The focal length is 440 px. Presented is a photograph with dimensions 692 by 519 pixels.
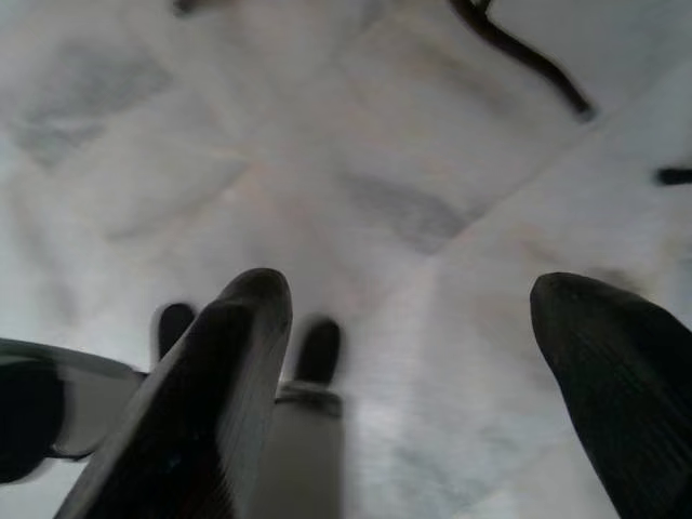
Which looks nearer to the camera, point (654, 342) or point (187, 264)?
point (654, 342)

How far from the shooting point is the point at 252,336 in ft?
0.229

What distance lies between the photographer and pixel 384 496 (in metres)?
0.624

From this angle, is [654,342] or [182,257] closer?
[654,342]

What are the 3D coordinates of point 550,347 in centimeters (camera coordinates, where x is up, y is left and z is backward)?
(-2.0, -4.3, -9.2)

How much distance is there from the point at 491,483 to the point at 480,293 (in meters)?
0.271

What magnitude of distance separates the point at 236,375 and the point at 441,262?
1.944 feet

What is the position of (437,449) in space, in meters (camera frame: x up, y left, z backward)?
(-0.279, -0.130, -0.621)

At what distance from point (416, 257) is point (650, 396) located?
57.7 centimetres

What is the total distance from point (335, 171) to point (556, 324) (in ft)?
1.883

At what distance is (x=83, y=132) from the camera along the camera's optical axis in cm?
67.3

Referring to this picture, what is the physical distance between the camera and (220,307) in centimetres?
7.4

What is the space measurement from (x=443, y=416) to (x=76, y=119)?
2.361 ft

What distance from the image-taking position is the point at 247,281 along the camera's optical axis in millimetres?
90

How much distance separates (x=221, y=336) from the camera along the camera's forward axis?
66 millimetres

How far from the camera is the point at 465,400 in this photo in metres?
0.623

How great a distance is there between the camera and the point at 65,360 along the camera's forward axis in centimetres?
34.4

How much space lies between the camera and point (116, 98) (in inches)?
26.86

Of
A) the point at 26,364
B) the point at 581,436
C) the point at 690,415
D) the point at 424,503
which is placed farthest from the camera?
the point at 424,503

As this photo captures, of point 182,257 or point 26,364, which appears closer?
point 26,364

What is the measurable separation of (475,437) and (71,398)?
1.676ft

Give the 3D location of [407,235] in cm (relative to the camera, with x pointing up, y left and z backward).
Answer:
(2.8, -8.8, -63.5)

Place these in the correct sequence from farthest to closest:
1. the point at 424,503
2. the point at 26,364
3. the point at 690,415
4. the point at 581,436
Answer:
the point at 424,503 > the point at 26,364 > the point at 581,436 > the point at 690,415
